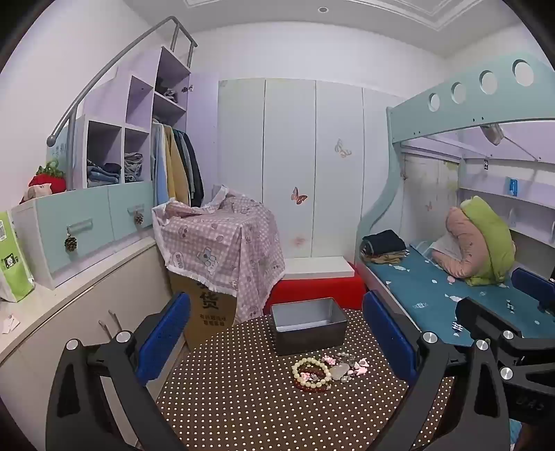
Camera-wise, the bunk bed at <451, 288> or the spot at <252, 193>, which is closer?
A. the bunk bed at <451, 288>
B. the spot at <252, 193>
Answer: A
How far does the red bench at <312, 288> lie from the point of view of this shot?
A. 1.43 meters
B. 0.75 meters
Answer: A
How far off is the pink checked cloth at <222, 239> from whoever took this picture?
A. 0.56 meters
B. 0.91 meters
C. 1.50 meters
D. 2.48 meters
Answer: B
